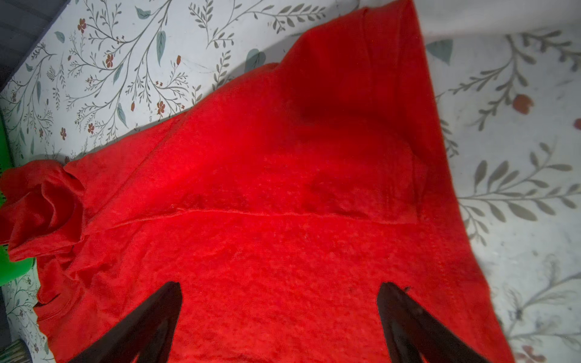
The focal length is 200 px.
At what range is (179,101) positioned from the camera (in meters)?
0.21

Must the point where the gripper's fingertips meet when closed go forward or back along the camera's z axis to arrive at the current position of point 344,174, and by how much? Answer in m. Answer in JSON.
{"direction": "forward", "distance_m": 0.048}

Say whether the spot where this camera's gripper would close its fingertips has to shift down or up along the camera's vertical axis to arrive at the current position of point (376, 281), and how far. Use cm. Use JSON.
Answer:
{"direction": "down", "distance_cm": 2.0}

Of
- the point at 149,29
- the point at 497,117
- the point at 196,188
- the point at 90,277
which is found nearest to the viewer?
the point at 497,117

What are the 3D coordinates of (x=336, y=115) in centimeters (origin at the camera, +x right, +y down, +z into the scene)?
(3.7, -3.9, 13.8)

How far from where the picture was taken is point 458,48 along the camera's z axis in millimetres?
121

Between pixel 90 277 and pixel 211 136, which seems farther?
pixel 90 277

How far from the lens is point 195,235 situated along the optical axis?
21.2 centimetres

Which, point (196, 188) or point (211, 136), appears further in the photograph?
point (196, 188)

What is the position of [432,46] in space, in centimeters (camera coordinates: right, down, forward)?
(9.4, -7.6, 12.6)

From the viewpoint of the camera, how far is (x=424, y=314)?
7.3 centimetres

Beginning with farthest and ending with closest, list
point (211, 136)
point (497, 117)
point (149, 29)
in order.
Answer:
point (149, 29) → point (211, 136) → point (497, 117)

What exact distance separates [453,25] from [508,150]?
0.07 m

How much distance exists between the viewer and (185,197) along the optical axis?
0.21m

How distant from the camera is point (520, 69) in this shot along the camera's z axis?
112mm

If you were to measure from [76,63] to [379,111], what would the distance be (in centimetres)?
39.2

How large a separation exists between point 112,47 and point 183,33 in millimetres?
119

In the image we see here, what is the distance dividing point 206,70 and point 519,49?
0.726 feet

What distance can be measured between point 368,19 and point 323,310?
194 millimetres

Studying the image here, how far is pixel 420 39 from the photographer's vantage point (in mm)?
116

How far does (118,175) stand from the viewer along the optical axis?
0.24m

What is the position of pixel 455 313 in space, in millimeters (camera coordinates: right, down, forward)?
(110, 81, 128)

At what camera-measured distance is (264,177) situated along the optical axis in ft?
0.57

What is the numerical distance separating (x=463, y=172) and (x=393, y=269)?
0.240ft

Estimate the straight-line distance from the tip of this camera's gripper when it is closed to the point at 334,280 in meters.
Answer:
0.08

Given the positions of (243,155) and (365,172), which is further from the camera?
(243,155)

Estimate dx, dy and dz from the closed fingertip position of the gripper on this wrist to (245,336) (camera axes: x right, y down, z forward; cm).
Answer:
(-3.3, 9.2, 9.9)
